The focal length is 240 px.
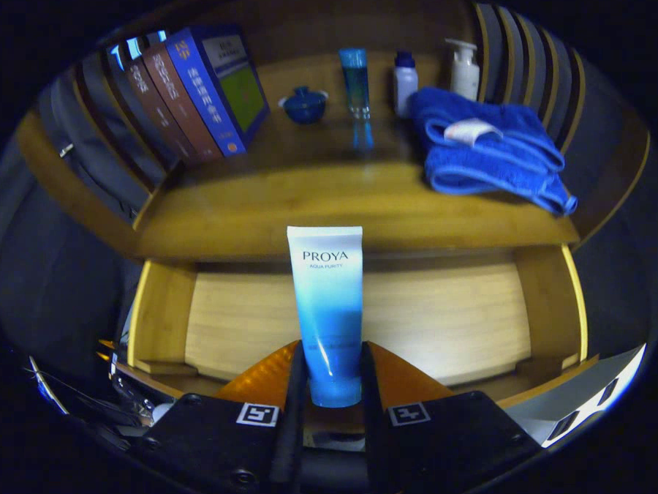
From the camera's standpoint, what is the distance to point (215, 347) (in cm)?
27.7

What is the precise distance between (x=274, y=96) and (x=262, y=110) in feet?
0.158

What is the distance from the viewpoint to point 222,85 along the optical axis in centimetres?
21.6

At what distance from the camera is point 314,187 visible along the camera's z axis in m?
0.241

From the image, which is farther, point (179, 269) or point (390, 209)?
point (179, 269)

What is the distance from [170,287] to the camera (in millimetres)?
279

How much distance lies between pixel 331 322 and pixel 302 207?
0.142 m

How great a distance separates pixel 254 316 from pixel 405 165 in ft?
0.930

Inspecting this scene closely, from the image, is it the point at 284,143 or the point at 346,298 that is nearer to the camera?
the point at 346,298

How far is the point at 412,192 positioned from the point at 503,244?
10.4 centimetres

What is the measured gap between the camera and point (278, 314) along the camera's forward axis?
0.291 metres

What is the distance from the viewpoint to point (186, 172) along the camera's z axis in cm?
31.3

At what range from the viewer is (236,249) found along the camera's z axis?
0.211 metres

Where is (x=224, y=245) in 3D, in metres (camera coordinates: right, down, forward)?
(-0.101, -0.002, 0.216)

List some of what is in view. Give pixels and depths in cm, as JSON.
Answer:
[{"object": "open drawer", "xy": [447, 315], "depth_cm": 25.5}, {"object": "countertop", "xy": [330, 211], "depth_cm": 21.8}, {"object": "cleanser tube", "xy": [326, 308], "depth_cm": 12.0}, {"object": "towel", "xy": [483, 149], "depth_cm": 16.2}]

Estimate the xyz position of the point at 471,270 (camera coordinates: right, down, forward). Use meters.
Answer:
(0.191, 0.035, 0.279)

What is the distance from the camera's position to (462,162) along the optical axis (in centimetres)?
17.2
